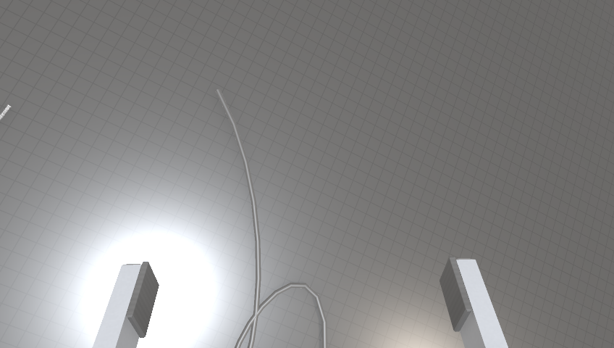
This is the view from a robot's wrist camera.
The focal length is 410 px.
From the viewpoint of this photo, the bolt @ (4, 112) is 0.34 meters away.
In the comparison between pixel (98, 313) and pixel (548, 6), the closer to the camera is pixel (98, 313).
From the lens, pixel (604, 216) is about 0.49 meters away.
